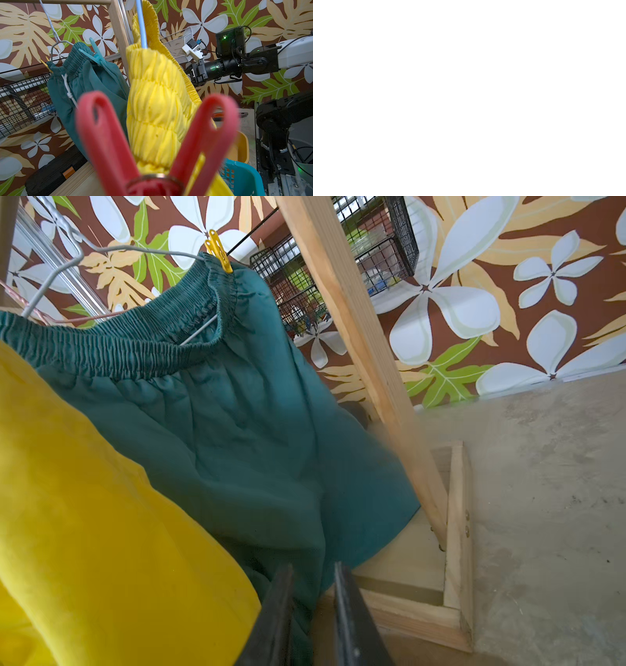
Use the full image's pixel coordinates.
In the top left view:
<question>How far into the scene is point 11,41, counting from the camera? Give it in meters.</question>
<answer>0.456</answer>
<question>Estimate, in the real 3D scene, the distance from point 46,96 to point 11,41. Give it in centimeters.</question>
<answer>21.3</answer>
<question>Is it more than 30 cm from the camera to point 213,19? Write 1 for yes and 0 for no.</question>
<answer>1</answer>
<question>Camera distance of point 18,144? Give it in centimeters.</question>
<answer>47.8</answer>
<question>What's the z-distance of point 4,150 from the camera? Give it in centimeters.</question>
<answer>45.0</answer>
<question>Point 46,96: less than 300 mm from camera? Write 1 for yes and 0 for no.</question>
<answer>0</answer>
